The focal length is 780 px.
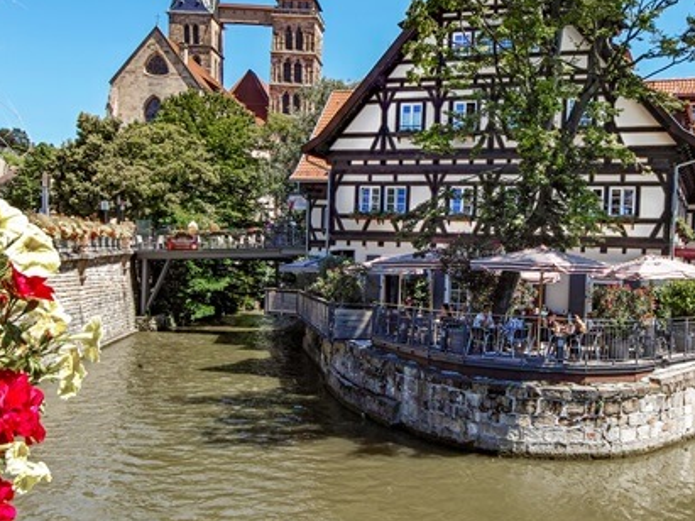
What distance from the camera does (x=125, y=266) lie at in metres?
34.7

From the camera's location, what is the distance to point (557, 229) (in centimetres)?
1783

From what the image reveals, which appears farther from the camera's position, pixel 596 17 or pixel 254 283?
pixel 254 283

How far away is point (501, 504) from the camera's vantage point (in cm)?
1234

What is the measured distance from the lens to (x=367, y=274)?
79.2ft

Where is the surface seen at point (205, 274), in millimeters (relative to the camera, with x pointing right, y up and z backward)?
(-6689, -639, -38130)

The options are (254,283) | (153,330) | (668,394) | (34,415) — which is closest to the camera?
(34,415)

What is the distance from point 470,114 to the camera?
18658mm

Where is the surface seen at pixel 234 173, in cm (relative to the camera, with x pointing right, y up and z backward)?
(-646, 508, -4566)

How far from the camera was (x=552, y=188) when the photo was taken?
17.7m

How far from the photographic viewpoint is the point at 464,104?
26.2m

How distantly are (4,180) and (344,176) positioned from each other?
146 ft

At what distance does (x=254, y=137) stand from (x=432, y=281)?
3397 centimetres

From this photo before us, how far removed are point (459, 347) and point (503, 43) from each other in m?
9.93

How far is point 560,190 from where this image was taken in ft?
59.3

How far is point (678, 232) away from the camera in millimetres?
24450

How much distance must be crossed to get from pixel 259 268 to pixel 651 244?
86.1 ft

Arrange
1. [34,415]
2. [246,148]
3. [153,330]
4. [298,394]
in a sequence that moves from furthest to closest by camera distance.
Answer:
[246,148] → [153,330] → [298,394] → [34,415]

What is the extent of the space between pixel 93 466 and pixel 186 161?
2935 cm

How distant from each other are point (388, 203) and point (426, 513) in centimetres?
1684

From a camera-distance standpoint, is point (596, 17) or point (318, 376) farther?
point (318, 376)

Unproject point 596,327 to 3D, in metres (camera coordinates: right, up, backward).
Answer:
(5.03, -1.35, -15.34)

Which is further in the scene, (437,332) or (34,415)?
(437,332)
